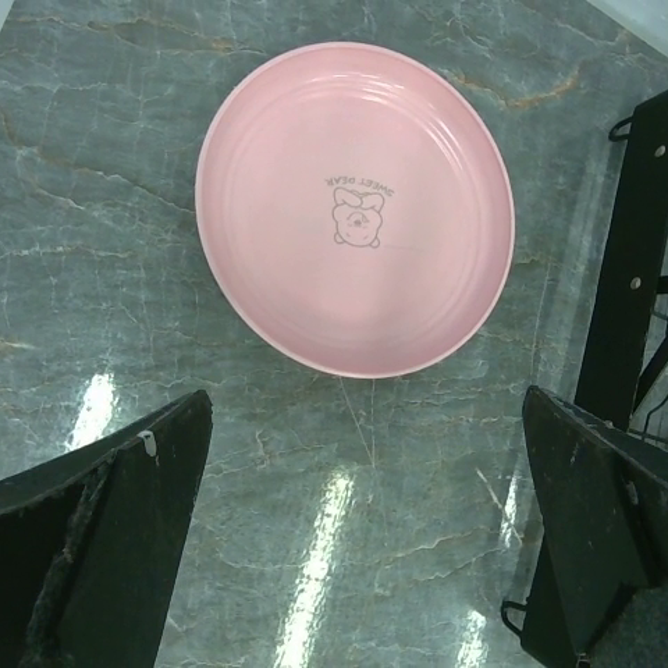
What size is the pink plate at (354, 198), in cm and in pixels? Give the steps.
Real size ≈ 19.8 cm
Edges: (354, 43), (354, 376)
Size in the image = 376 - 43 = 333 px
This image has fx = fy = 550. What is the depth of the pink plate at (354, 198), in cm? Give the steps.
Depth = focal length · real size / size in the image = 550 · 19.8 / 333 = 32.7 cm
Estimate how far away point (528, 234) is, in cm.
39.4
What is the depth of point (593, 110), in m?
0.420
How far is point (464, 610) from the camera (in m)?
0.366
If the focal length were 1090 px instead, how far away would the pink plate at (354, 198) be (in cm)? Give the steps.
Depth = focal length · real size / size in the image = 1090 · 19.8 / 333 = 64.8 cm
